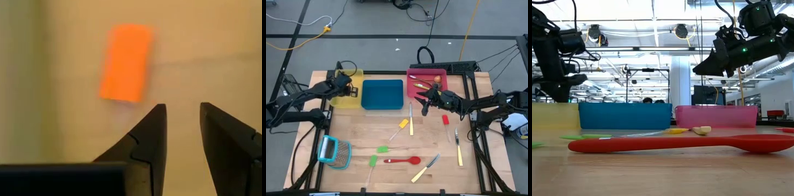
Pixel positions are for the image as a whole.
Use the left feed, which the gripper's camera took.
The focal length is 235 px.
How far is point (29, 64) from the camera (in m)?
0.166
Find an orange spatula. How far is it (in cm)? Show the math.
Pixel: (125, 62)
Endpoints: (120, 101), (133, 24)
Size in pixels = √((133 − 120)² + (101 − 24)²) = 78 px
Physical size ≈ 6.1 cm
Depth = focal length × physical size ÷ size in pixels = 235 × 6.1 ÷ 78 = 18.4 cm
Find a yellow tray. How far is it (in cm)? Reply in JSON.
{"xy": [229, 24], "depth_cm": 18.7}
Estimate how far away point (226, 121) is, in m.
0.084
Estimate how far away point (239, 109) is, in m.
0.173
